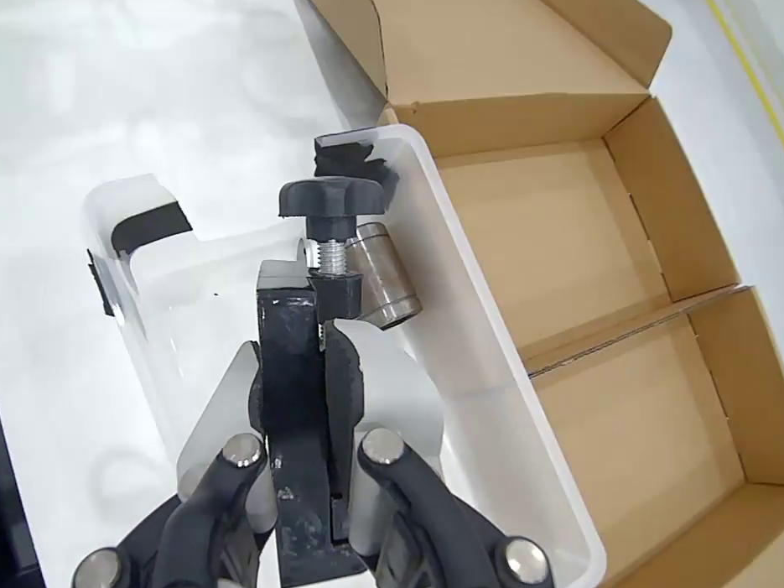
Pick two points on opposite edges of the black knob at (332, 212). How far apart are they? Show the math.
Real span ≈ 1.9 cm
Edge pixels: (332, 177), (332, 238)
Apparent span = 238 - 177 = 61 px
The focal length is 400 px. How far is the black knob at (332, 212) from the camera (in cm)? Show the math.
Depth = focal length · real span / apparent span = 400 · 1.9 / 61 = 12.5 cm
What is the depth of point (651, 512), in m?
0.359
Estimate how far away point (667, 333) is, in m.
0.399
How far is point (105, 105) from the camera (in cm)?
30.0
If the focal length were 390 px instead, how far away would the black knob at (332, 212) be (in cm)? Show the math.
Depth = focal length · real span / apparent span = 390 · 1.9 / 61 = 12.1 cm
